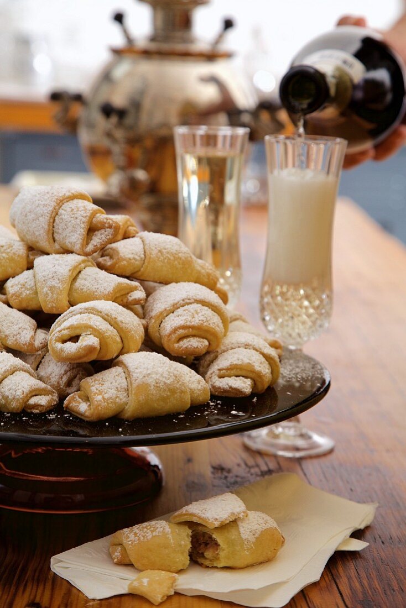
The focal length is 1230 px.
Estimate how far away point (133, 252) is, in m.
0.655
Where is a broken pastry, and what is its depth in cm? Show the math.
Pixel: (237, 542)
Opposite edges: (192, 549), (281, 535)
Apparent span = sqrt((281 - 192)**2 + (549 - 535)**2) = 90 px
Physical span ~ 4.3 cm
Distance = focal length * physical span / apparent span = 1230 * 4.3 / 90 = 58.8 cm
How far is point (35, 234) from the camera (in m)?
0.649
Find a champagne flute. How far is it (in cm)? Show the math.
Pixel: (297, 265)
Opposite edges: (288, 456), (305, 138)
Apparent span = sqrt((305 - 288)**2 + (456 - 138)**2) = 318 px
Physical span ~ 19.9 cm
Distance = focal length * physical span / apparent span = 1230 * 19.9 / 318 = 77.0 cm
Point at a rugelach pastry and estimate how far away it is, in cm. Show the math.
Pixel: (138, 388)
Opposite edges: (65, 401), (204, 381)
Apparent span = sqrt((204 - 65)**2 + (401 - 381)**2) = 140 px
Physical span ~ 6.9 cm
Distance = focal length * physical span / apparent span = 1230 * 6.9 / 140 = 60.6 cm
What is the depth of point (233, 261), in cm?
82.6
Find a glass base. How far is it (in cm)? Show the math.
Pixel: (289, 441)
Opposite edges: (243, 438), (333, 444)
Apparent span = sqrt((333 - 243)**2 + (444 - 438)**2) = 90 px
Physical span ~ 5.5 cm
Distance = focal length * physical span / apparent span = 1230 * 5.5 / 90 = 75.2 cm
